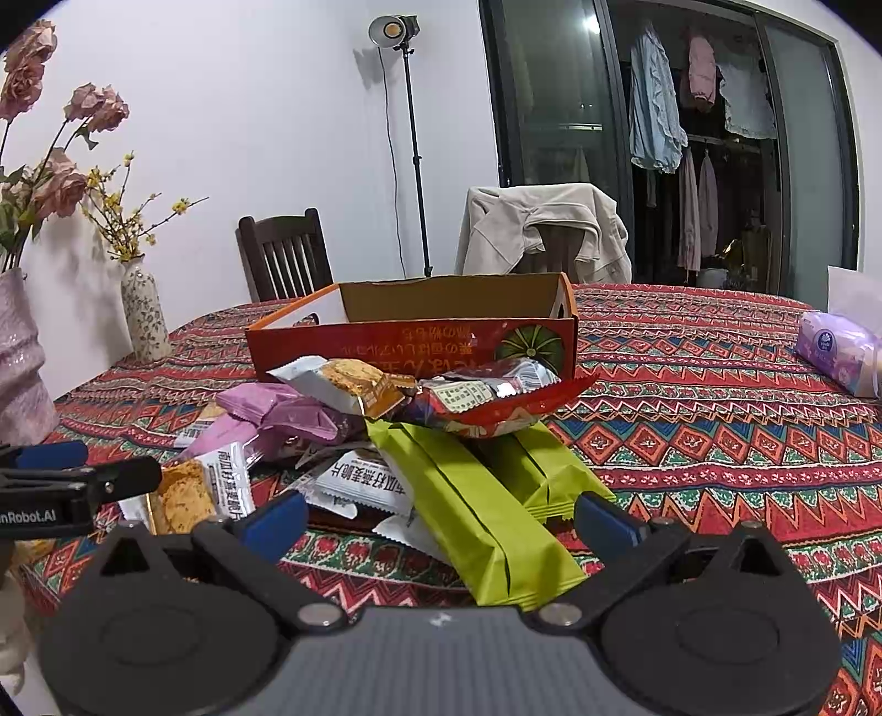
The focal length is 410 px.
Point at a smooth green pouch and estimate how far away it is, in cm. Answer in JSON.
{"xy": [485, 518], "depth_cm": 16.1}
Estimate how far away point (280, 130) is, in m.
1.05
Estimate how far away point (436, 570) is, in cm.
19.1
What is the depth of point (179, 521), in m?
0.20
